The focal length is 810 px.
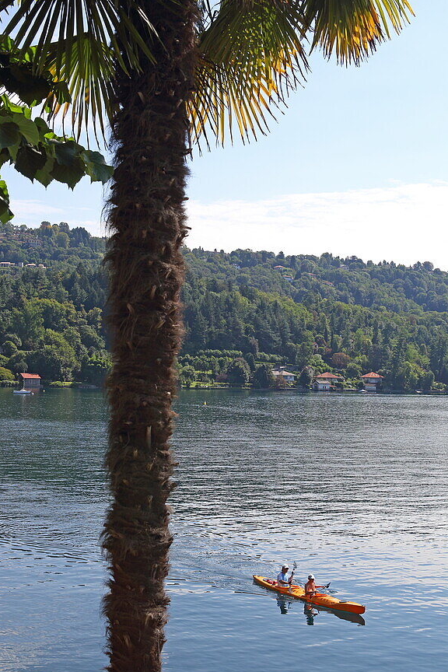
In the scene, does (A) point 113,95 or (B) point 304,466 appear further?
(B) point 304,466

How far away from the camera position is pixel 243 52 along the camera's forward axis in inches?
254

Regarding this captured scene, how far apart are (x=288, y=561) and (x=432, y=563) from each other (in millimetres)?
6338

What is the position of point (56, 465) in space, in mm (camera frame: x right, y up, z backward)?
(-12203, -9425, -59343)

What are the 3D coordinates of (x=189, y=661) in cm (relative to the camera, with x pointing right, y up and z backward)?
(-97, -914, -2295)

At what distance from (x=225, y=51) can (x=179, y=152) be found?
3.65 feet

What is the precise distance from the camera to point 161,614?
18.8ft

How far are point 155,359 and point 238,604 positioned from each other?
82.5 feet

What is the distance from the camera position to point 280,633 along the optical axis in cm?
2646

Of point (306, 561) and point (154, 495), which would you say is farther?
point (306, 561)

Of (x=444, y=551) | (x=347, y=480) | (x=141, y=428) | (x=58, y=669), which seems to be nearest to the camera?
(x=141, y=428)

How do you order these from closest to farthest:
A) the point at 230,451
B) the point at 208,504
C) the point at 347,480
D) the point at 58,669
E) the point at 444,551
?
the point at 58,669 → the point at 444,551 → the point at 208,504 → the point at 347,480 → the point at 230,451

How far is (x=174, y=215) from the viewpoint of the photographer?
5688mm

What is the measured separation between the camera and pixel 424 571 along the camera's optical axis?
33975mm

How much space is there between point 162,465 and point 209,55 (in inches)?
126

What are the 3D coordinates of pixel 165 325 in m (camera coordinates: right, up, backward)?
(-0.41, 0.07, -5.65)

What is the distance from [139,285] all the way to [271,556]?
3156 cm

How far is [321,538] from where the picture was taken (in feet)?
128

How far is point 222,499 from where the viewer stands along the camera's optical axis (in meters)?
48.2

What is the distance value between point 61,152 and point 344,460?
67.8 m

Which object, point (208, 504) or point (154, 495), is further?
point (208, 504)

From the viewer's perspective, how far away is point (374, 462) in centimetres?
7005

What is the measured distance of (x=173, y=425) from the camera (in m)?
5.99
